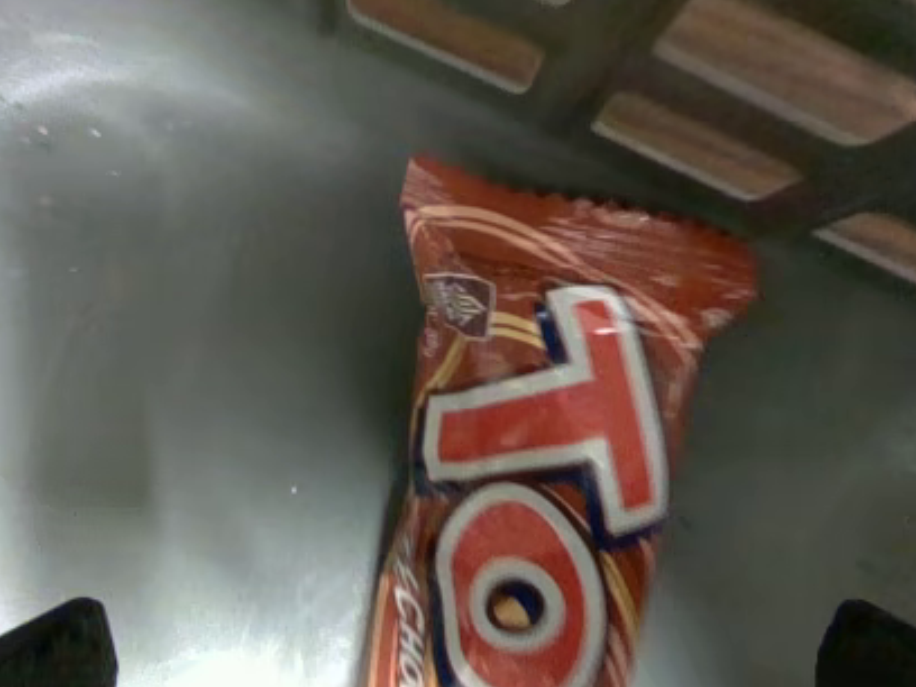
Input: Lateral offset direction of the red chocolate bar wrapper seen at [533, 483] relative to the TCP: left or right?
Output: right
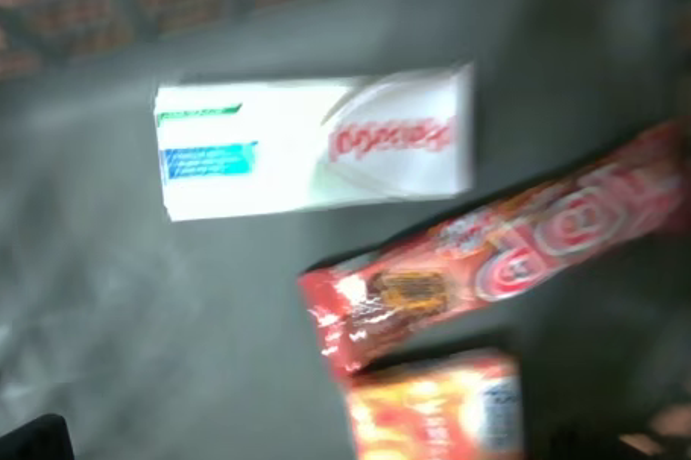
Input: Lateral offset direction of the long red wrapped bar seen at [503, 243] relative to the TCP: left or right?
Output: right
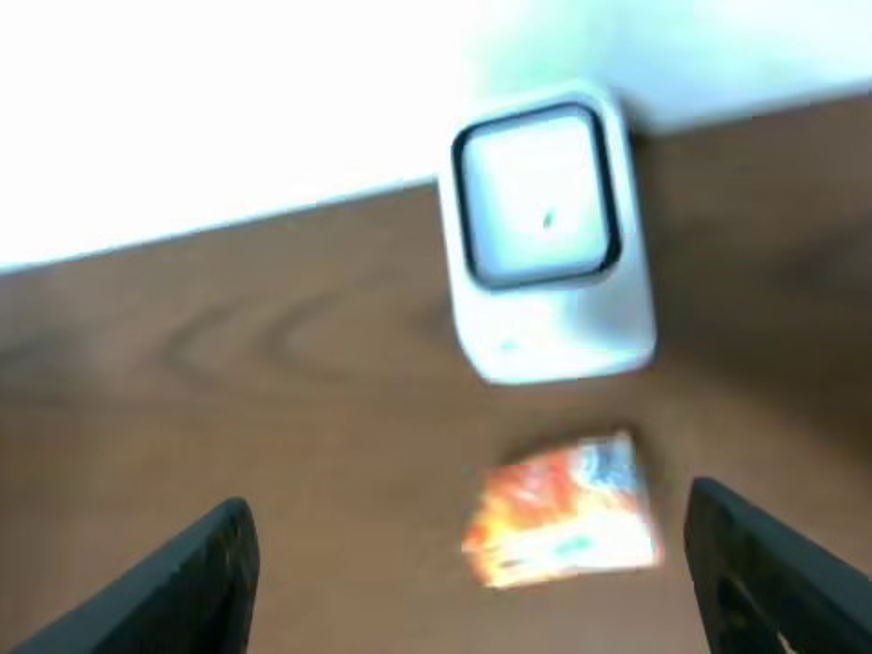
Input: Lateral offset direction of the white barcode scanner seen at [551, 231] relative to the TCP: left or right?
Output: right
